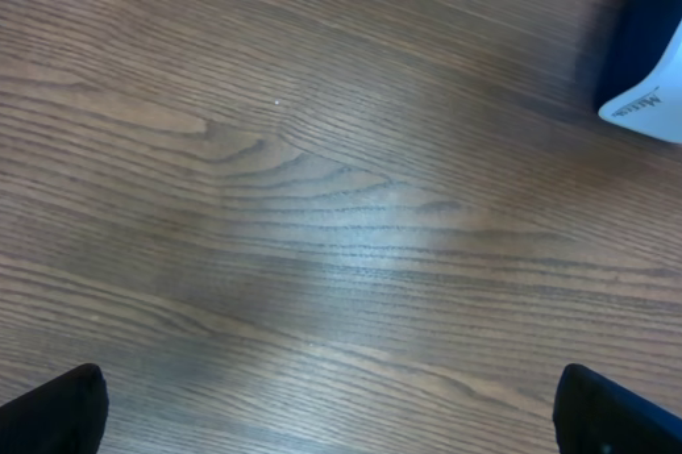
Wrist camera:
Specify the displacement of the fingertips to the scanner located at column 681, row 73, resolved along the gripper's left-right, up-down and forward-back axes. right by 221mm, up by 49mm, forward by 209mm
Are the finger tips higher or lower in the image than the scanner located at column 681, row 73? lower
